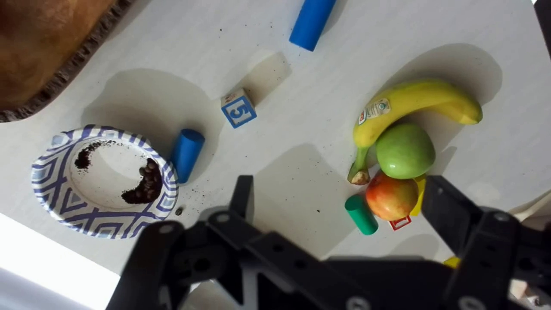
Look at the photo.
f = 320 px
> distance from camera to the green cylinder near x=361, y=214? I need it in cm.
That's 45.5 cm.
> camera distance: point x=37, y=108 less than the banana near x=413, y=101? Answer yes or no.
yes
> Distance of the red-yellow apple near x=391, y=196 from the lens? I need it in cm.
The depth is 40.1 cm.
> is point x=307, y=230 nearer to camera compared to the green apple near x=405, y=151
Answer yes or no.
no
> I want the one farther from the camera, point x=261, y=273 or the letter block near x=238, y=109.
That would be the letter block near x=238, y=109.
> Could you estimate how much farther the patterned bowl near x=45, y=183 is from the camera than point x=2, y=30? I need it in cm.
5.4 cm, approximately.
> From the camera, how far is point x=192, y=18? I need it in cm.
Close to 32.4 cm.
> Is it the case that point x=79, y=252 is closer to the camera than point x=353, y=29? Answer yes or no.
no
